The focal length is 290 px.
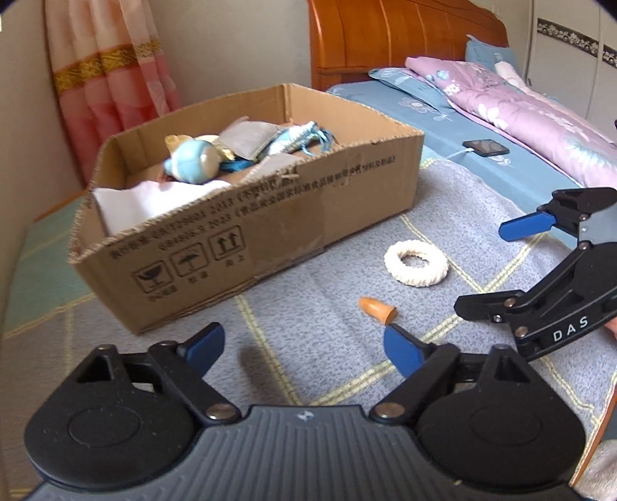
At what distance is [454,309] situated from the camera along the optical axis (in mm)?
175

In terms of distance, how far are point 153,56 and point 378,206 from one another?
2.611 ft

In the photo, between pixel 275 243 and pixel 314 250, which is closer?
pixel 275 243

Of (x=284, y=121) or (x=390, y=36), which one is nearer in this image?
(x=284, y=121)

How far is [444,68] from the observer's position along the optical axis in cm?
81.8

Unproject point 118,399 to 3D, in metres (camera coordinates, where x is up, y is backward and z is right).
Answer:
(-0.035, -0.054, -0.046)

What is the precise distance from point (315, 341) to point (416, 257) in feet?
0.346

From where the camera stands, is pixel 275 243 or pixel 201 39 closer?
pixel 275 243

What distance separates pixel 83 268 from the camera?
119mm

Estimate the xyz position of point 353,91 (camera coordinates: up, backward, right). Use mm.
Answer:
(639, -953, 183)

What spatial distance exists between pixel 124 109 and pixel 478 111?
106.2 cm

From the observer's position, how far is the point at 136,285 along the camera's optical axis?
0.146 metres

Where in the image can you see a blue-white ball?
(191, 166)

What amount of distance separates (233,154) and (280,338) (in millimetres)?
214

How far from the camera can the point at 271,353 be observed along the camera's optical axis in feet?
0.545

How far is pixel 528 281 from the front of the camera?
0.615 ft

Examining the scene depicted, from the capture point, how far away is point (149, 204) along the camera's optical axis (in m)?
0.234

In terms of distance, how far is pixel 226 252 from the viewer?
6.65 inches

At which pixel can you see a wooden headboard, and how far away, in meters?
[393,39], 0.992 meters
